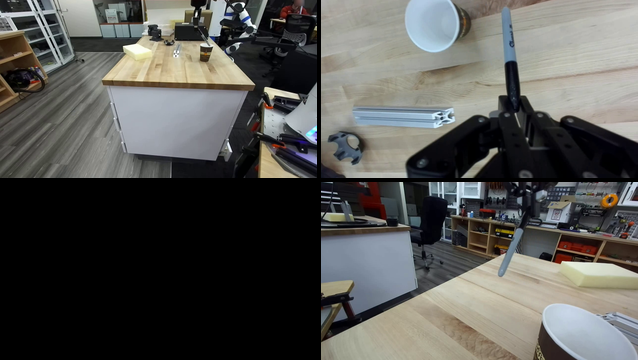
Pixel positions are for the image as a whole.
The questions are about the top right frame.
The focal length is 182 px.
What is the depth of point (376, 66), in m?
0.46
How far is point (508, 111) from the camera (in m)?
0.14
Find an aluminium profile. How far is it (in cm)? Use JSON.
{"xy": [402, 116], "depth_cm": 44.2}
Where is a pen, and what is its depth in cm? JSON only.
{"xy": [509, 42], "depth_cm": 18.4}
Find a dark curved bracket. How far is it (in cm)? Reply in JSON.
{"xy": [347, 147], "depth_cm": 55.2}
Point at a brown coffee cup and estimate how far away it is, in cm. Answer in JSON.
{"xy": [464, 21], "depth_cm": 30.7}
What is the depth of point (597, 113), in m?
0.37
